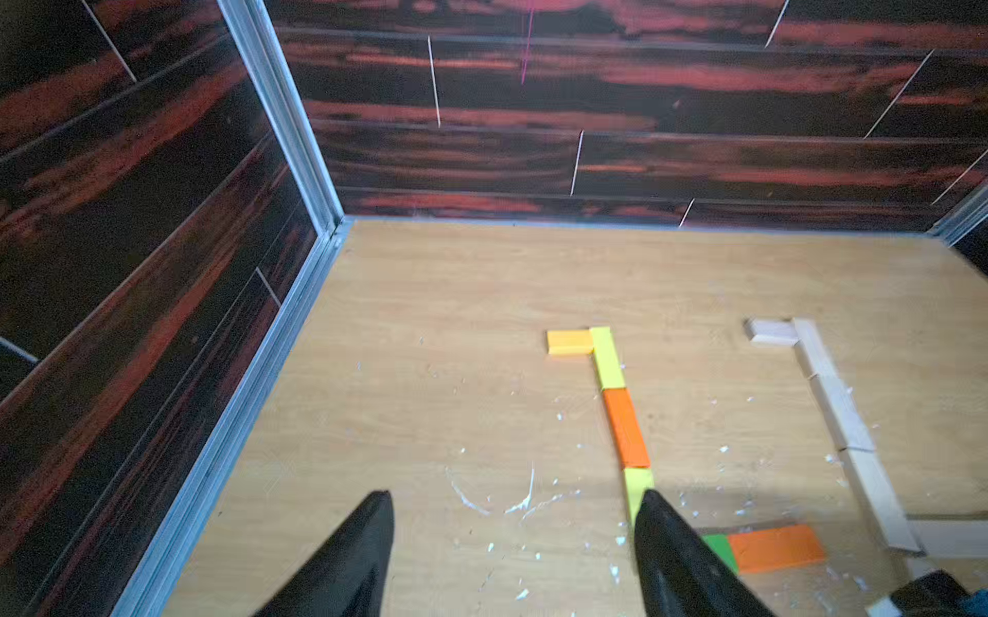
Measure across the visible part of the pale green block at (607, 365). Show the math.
Real span ≈ 8.2 cm
Edge pixels: (599, 327), (613, 388)
Span in the image = √((613 - 599)² + (388 - 327)²) = 63 px
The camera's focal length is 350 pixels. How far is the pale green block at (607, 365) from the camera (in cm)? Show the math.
Distance from the camera = focal length × real span / span in the image = 350 × 8.2 / 63 = 45.6 cm
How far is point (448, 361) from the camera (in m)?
0.455
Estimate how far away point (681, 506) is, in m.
0.355
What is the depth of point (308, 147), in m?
0.544
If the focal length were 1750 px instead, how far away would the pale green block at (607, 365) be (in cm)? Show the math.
Distance from the camera = focal length × real span / span in the image = 1750 × 8.2 / 63 = 227.8 cm
